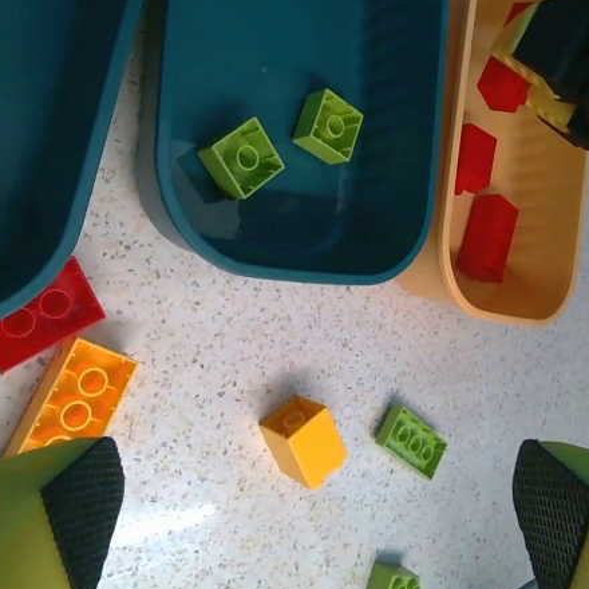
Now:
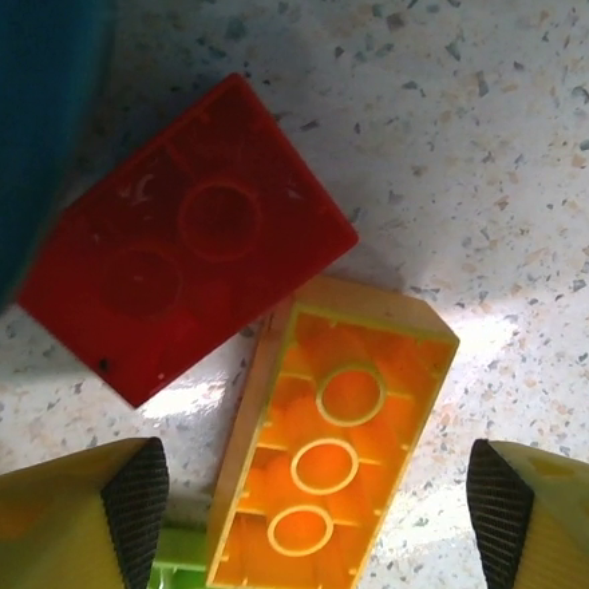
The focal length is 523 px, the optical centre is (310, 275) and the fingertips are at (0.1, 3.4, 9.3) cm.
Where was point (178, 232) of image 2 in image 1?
[38, 305]
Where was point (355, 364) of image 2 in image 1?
[97, 367]
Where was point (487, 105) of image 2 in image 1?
[159, 282]
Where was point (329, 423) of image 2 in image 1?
[81, 394]
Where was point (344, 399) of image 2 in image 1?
[89, 384]
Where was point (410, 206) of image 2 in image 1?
[125, 316]
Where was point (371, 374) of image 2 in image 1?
[102, 373]
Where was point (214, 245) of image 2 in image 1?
[51, 312]
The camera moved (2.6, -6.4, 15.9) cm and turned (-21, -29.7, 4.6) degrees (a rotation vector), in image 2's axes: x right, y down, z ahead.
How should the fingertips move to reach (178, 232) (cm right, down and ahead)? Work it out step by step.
Match in image 1: (38, 305)
Lens distortion: small
Without the rotation = (38, 305) rotated by (21, 29.7, -4.6) degrees = (324, 122)
Parallax in x = 324 - 178 = 146 px
Pixels from centre = 324 - 310 = 14 px
Depth = (focal length · move right - pixels from centre · move ahead) / parallax = (523 · 2.6 - 14 · 15.9) / 146 = (1359.8 - 222.6) / 146 = 1137.2 / 146 = 7.8 cm
Right of the camera = (x - centre x) · depth / focal length = (178 - 310) · 7.8 / 523 = -2.0 cm
Down from the camera = (y - centre y) · depth / focal length = (232 - 275) · 7.8 / 523 = -0.6 cm
Offset = (right, down, depth) - fingertips = (-2.0, -0.6, 7.8) - (0.1, 3.4, 9.3) = (-2.1, -4.0, -1.5) cm
Between the fingers? no
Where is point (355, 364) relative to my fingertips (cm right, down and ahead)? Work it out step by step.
Match in image 1: (97, 367)
Lens distortion: small
Without the rotation = (97, 367) rotated by (21, 29.7, -4.6) degrees = (382, 174)
Parallax in y = 174 - 364 = -190 px
Pixels from centre = 174 - 275 = -101 px
Depth = (focal length · move down - pixels from centre · move ahead) / parallax = (523 · (-6.4) - (-101) · 15.9) / (-190) = (-3347.2 - (-1605.9)) / (-190) = -1741.3 / (-190) = 9.2 cm
Right of the camera = (x - centre x) · depth / focal length = (355 - 310) · 9.2 / 523 = 0.8 cm
Down from the camera = (y - centre y) · depth / focal length = (364 - 275) · 9.2 / 523 = 1.6 cm
Offset = (right, down, depth) - fingertips = (0.8, 1.6, 9.2) - (0.1, 3.4, 9.3) = (0.7, -1.8, -0.1) cm
Between the fingers? maybe
